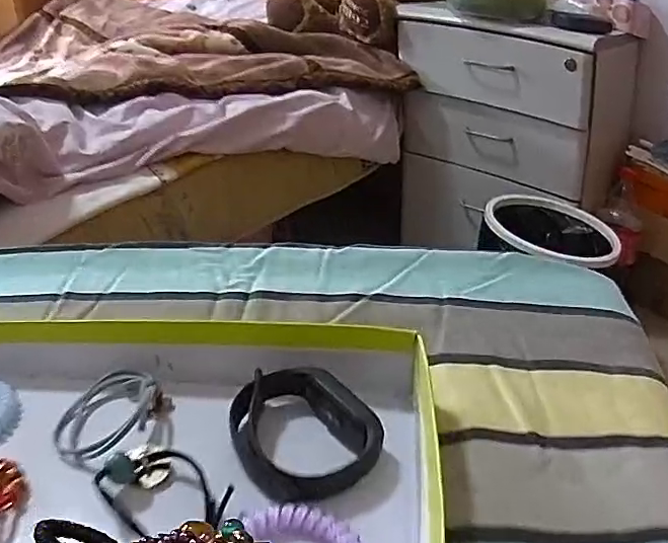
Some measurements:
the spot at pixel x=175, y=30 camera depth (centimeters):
131
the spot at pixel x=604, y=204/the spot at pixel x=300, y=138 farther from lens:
spot at pixel x=604, y=204
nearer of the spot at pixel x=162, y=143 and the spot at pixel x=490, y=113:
spot at pixel x=162, y=143
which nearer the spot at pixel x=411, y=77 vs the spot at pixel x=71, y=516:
spot at pixel x=71, y=516
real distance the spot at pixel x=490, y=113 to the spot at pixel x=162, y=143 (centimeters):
61
